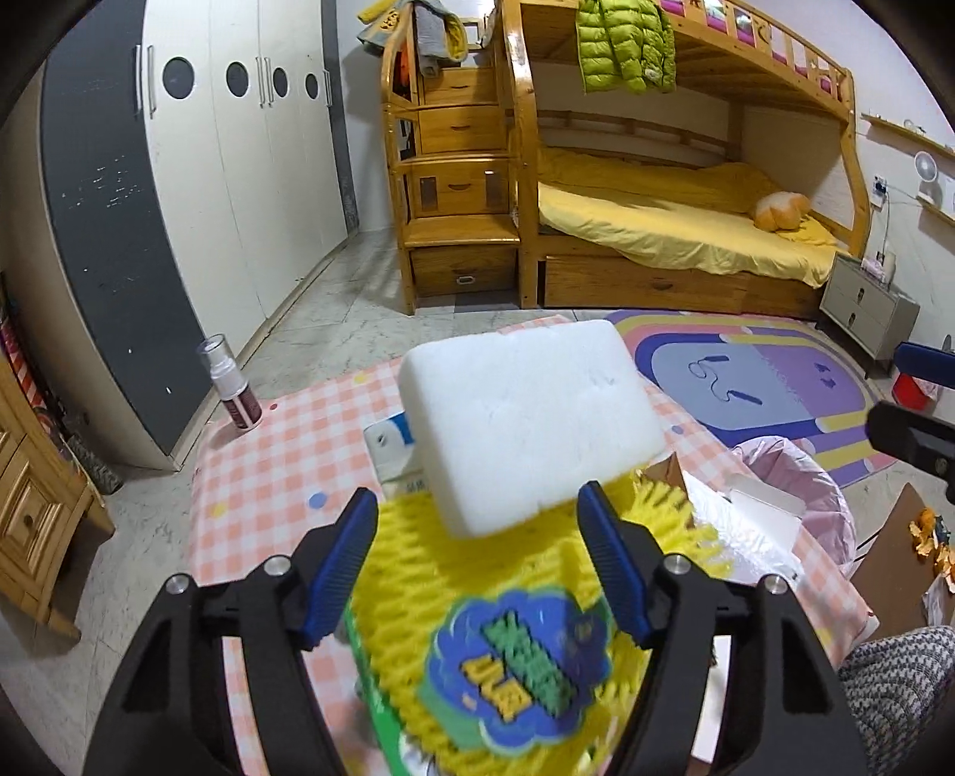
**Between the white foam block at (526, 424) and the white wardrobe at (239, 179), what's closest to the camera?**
The white foam block.

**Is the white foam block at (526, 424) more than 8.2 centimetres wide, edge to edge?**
No.

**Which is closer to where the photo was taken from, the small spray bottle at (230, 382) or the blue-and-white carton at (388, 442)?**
The blue-and-white carton.

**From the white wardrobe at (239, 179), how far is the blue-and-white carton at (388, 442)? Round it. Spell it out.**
One hundred forty-four centimetres.

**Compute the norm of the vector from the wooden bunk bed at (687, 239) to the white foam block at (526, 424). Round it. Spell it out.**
One hundred thirty-five centimetres.

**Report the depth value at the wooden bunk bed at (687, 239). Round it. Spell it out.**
One hundred eight centimetres.

